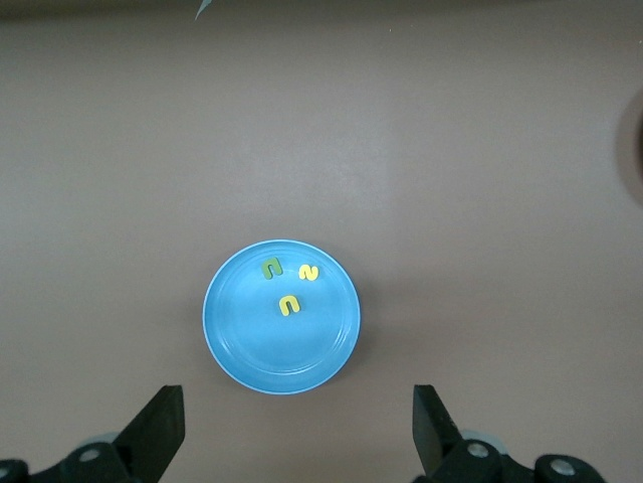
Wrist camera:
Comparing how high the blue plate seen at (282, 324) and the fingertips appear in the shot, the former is higher.
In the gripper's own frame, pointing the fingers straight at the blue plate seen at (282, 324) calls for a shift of 45 mm to the left and 71 mm down.
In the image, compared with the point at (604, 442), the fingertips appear higher.
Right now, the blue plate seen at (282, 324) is 352 mm from the gripper tips.
